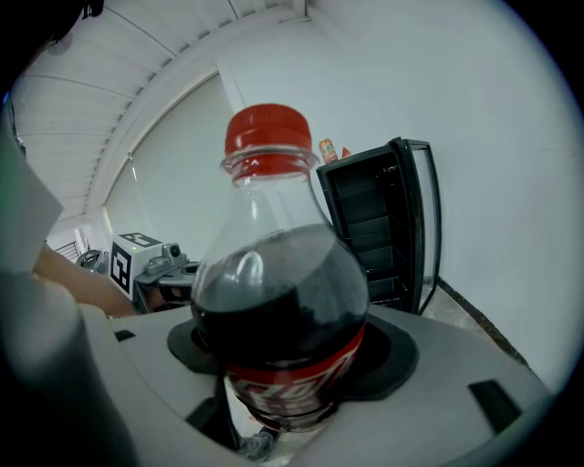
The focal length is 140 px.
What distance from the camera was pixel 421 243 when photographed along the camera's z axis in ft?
1.65

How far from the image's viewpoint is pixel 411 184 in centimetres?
45.3

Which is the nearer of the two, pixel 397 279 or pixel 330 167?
pixel 330 167

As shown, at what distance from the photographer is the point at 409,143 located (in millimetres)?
382

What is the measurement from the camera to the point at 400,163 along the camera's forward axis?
1.510ft

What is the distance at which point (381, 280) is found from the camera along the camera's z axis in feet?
2.95

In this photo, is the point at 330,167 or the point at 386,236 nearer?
the point at 330,167

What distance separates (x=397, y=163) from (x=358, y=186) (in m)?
0.34

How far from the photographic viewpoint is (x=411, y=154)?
0.39 metres

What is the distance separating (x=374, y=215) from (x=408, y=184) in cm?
38.8

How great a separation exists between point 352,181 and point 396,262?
24.99 inches

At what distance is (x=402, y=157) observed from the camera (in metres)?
0.43

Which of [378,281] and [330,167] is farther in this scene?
[378,281]

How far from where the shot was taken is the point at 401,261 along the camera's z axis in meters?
0.72

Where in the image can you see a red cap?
(268, 126)

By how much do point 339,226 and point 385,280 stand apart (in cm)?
65.4

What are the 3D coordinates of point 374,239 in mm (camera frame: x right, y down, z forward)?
(578, 49, 889)

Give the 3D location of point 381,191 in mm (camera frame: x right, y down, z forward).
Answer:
(568, -264, 770)
